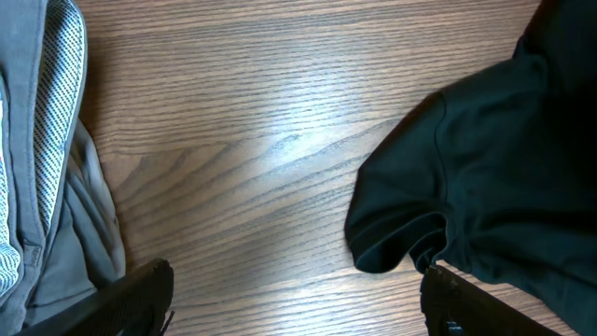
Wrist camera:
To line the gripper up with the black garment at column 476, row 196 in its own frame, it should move 15.6 cm to the right and 6.7 cm down.
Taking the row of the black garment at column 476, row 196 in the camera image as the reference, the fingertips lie below it.
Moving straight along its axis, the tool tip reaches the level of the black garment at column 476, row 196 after 15.8 cm.
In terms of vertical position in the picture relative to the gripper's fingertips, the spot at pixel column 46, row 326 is further down.
